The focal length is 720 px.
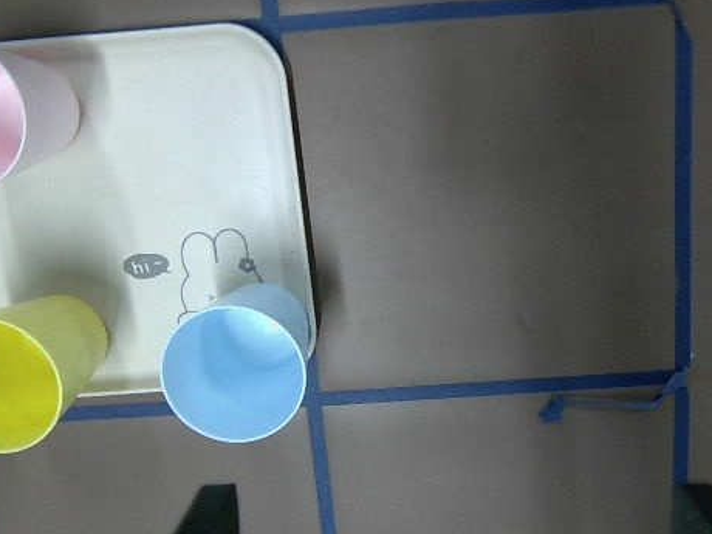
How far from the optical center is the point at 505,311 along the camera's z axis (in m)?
0.436

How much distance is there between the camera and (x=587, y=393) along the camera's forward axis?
0.447 meters

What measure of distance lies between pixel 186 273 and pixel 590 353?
0.253 meters

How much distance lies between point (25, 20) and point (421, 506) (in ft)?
1.247

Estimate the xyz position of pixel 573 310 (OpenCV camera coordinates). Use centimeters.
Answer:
(13.3, 2.7, 43.3)

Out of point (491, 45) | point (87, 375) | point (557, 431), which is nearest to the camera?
point (491, 45)

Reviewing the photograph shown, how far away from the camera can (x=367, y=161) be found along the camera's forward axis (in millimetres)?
418

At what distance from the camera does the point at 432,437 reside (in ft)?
1.512

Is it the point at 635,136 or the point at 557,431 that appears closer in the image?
the point at 635,136

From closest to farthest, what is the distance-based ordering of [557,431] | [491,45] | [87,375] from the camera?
[491,45], [87,375], [557,431]

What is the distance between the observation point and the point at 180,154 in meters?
0.425

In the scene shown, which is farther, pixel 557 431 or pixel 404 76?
pixel 557 431

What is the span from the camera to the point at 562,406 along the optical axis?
450 millimetres

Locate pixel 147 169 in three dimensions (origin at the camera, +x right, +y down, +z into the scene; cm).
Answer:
(-12.2, -5.8, 42.9)

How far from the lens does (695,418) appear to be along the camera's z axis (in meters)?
0.445

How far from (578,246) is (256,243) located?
19.4 centimetres

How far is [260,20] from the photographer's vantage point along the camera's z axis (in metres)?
0.403

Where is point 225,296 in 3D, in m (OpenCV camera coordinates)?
(-0.079, 0.018, 0.446)

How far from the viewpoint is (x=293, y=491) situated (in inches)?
18.83

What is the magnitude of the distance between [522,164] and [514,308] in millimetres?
89

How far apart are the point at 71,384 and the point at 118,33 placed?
0.196 meters

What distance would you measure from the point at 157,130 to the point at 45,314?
0.120 meters
